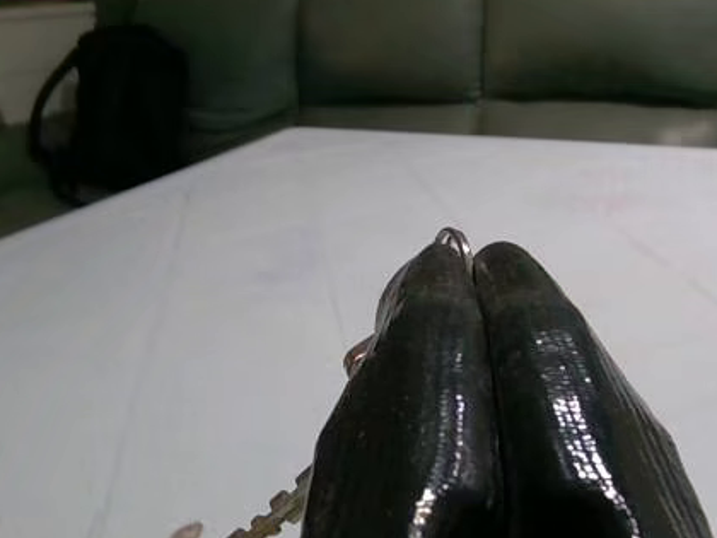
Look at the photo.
In this image, the depth of pixel (103, 491) is roughly thirty centimetres.
Pixel (615, 373) is at a depth of seven centimetres.
The estimated depth of pixel (596, 205) from the camera is fifty-six centimetres.
In the real scene, pixel (134, 494) and pixel (596, 205) are separated by forty-two centimetres, point to point.
In this photo, of pixel (173, 410) and pixel (466, 161), the one closer to the camera is pixel (173, 410).
